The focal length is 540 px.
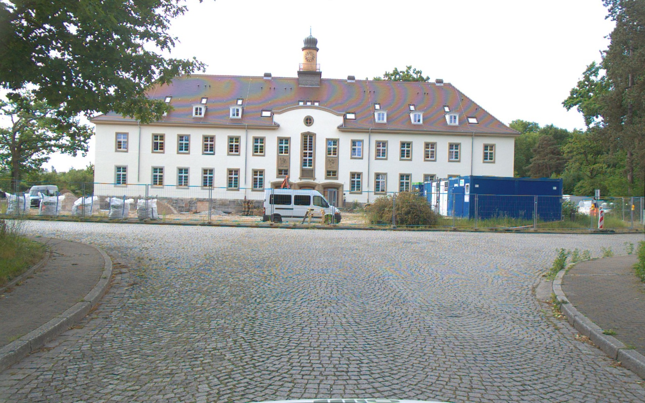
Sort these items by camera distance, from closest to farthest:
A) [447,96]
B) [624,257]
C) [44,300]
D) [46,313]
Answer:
1. [46,313]
2. [44,300]
3. [624,257]
4. [447,96]

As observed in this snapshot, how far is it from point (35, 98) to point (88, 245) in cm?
517

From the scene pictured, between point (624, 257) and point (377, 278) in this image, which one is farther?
point (624, 257)

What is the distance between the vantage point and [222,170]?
6462 centimetres

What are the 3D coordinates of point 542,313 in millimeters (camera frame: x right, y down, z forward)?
(3199, 1629, 8072)

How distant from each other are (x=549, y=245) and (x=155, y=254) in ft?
46.5

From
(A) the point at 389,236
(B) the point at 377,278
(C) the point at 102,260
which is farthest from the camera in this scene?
(A) the point at 389,236

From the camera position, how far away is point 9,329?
596 centimetres

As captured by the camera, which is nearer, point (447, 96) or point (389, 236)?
point (389, 236)

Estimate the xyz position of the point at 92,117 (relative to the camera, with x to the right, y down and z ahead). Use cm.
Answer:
(-547, -180, 1265)

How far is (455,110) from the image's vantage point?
68826mm

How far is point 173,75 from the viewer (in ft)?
40.1

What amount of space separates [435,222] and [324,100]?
39028 mm

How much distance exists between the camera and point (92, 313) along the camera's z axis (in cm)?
744

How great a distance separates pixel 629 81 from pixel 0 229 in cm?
5805

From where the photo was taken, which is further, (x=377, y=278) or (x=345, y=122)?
(x=345, y=122)

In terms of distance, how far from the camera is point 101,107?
439 inches

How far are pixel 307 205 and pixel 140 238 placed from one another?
17.8m

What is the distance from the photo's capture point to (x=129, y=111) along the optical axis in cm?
1276

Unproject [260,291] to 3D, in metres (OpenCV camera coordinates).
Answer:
(-1.11, 1.46, 8.90)

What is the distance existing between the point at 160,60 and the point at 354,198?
54817mm

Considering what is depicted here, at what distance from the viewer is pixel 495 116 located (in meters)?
67.9

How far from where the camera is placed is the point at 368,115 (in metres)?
67.1
